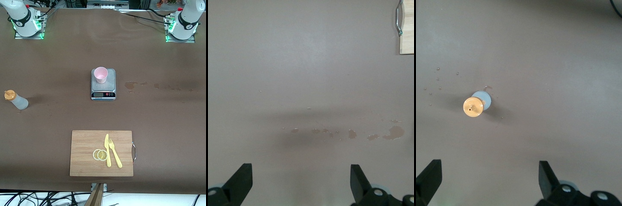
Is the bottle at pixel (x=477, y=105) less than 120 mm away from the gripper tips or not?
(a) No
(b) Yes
(a)
